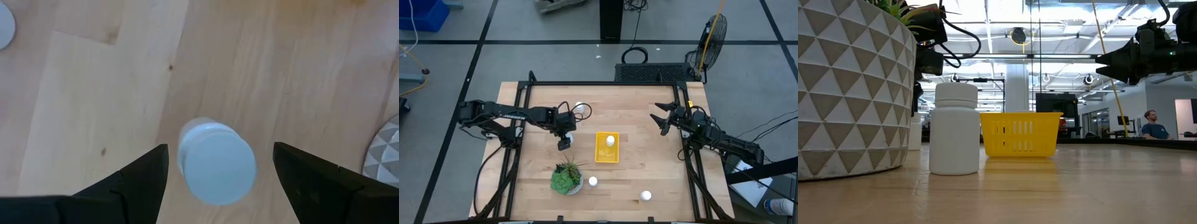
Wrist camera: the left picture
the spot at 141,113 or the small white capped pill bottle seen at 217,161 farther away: the spot at 141,113
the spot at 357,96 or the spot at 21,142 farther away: the spot at 357,96
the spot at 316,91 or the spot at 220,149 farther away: the spot at 316,91
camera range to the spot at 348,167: 18.3 centimetres
